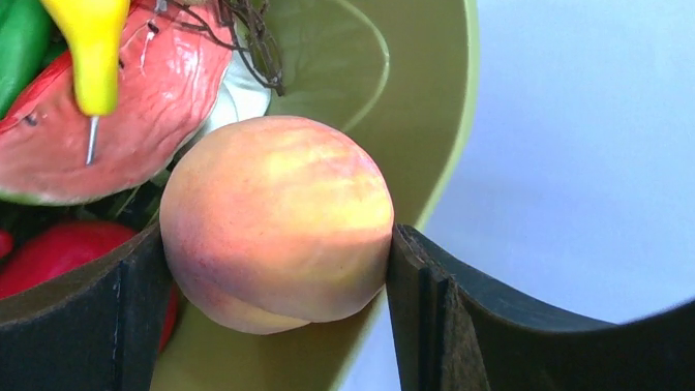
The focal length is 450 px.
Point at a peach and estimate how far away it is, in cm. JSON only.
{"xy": [275, 223], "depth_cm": 11.0}
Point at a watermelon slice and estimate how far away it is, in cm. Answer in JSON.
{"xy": [126, 103], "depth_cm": 17.9}
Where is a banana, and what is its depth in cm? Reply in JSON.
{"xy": [73, 0], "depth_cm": 14.2}
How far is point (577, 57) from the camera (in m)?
0.29
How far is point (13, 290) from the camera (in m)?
0.17
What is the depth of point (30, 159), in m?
0.15
